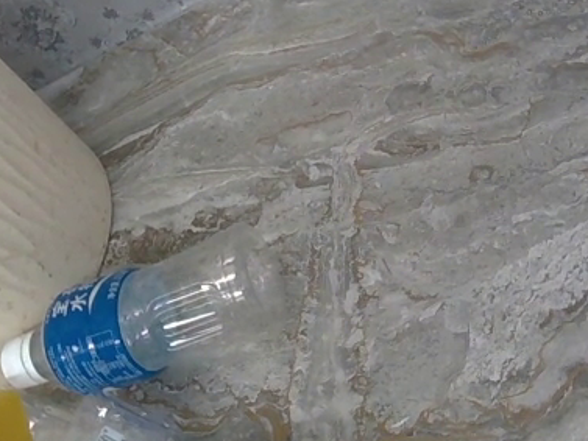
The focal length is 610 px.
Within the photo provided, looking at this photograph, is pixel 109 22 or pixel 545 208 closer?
pixel 545 208

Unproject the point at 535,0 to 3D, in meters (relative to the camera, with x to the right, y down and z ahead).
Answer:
(0.160, -0.145, 0.386)

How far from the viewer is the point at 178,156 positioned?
17.32 inches

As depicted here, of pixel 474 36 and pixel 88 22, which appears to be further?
pixel 88 22

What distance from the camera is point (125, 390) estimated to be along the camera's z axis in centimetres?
37.0

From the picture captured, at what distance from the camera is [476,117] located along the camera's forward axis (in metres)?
0.36

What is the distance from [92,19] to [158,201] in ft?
0.68

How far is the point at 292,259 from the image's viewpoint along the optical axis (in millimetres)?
367

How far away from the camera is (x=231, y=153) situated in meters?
0.42

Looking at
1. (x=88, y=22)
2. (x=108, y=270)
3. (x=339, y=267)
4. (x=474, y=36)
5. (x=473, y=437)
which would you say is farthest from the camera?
(x=88, y=22)

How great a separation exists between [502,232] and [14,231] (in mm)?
274

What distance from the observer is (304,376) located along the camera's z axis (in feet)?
1.09

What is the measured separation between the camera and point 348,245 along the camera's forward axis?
1.173 feet

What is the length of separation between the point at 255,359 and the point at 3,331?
149 mm

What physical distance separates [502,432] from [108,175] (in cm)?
32.2

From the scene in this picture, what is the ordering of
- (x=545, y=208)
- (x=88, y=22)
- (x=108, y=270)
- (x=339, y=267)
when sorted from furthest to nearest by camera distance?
(x=88, y=22), (x=108, y=270), (x=339, y=267), (x=545, y=208)

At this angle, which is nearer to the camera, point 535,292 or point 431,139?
point 535,292

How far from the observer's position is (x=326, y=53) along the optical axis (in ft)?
1.42

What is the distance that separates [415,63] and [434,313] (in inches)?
6.84

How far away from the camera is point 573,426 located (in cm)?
27.4

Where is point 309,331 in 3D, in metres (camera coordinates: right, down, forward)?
(0.009, 0.061, 0.343)

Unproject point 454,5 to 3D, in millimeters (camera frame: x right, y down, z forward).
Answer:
(111, -149, 410)

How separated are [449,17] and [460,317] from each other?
211mm
